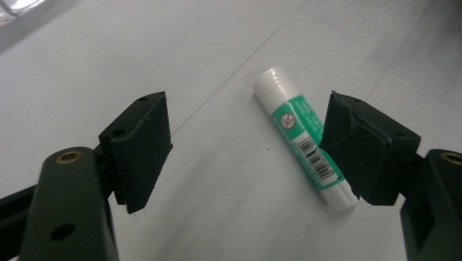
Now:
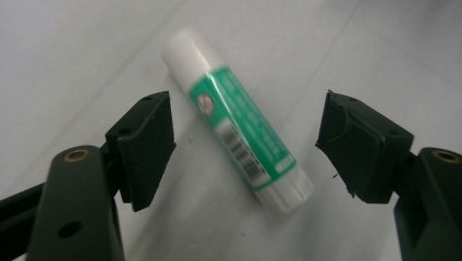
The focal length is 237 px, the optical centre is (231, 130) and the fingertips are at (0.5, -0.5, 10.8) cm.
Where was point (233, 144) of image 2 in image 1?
[309, 152]
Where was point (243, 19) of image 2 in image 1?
[306, 61]
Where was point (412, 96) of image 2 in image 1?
[444, 129]
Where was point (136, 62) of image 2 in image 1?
[228, 89]
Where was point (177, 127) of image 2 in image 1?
[256, 138]
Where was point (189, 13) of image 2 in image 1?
[266, 55]
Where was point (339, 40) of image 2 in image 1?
[381, 82]
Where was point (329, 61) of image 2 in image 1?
[373, 98]
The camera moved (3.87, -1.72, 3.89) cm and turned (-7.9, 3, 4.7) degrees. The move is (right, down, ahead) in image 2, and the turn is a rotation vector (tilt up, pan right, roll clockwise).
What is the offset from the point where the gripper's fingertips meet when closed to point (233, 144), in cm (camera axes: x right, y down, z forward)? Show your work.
Match in image 1: (309, 152)
Lens distortion: small
Without the rotation = (309, 152) rotated by (7.9, -3, -4.7) degrees = (296, 113)
Parallax in x = 296 - 233 = 63 px
Pixels from centre = 296 - 231 = 65 px
Depth = (focal length * move right - pixels from centre * move ahead) / parallax = (237 * 3.87 - 65 * 3.89) / 63 = (917.19 - 252.85) / 63 = 664.34 / 63 = 10.5 cm
Right of the camera = (x - centre x) * depth / focal length = (233 - 231) * 10.5 / 237 = 0.1 cm
Down from the camera = (y - centre y) * depth / focal length = (144 - 130) * 10.5 / 237 = 0.6 cm
Offset = (right, down, depth) - fingertips = (0.1, 0.6, 10.5) - (0.5, -0.5, 10.8) = (-0.4, 1.1, -0.3) cm
Would closing now pinch that exact spot? yes
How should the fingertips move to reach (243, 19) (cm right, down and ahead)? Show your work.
Match in image 1: (306, 61)
Lens distortion: small
Without the rotation = (306, 61) rotated by (7.9, -3, -4.7) degrees = (289, 19)
Parallax in x = 289 - 243 = 46 px
Pixels from centre = 289 - 231 = 58 px
Depth = (focal length * move right - pixels from centre * move ahead) / parallax = (237 * 3.87 - 58 * 3.89) / 46 = (917.19 - 225.62) / 46 = 691.57 / 46 = 15.0 cm
Right of the camera = (x - centre x) * depth / focal length = (243 - 231) * 15.0 / 237 = 0.8 cm
Down from the camera = (y - centre y) * depth / focal length = (19 - 130) * 15.0 / 237 = -7.0 cm
Offset = (right, down, depth) - fingertips = (0.8, -7.0, 15.0) - (0.5, -0.5, 10.8) = (0.3, -6.5, 4.2) cm
Would closing now pinch that exact spot? no
